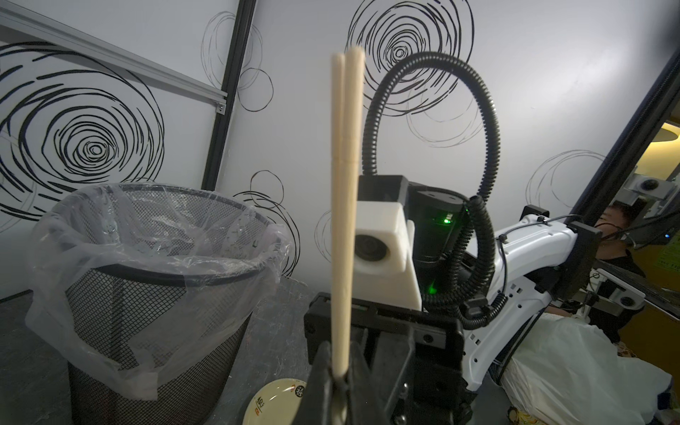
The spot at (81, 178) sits 19 in from the camera.
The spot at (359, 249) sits 5 in from the camera.
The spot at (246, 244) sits 15 in from the camera.
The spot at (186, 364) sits 10 in from the camera.
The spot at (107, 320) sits 9 in from the camera.
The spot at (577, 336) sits 23 in from the camera.
